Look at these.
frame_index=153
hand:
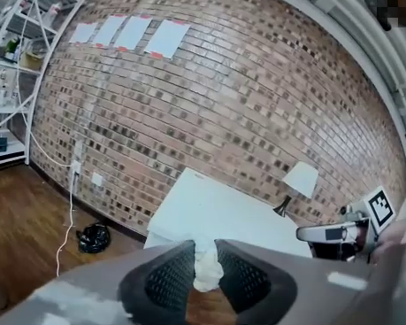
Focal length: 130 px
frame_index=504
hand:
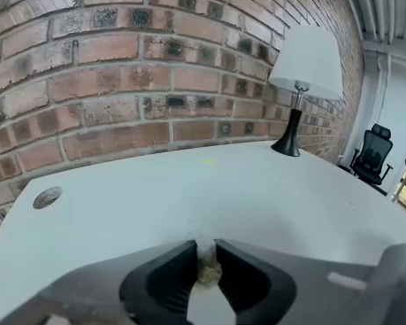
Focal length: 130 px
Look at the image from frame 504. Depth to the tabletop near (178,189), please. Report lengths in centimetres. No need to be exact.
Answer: 19 cm
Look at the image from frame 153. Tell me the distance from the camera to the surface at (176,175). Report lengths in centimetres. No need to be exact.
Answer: 87 cm
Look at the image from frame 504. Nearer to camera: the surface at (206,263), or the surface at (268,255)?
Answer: The surface at (268,255)
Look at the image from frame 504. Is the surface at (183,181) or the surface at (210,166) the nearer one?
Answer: The surface at (183,181)
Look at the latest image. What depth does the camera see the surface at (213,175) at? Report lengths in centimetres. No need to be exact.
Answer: 24 cm
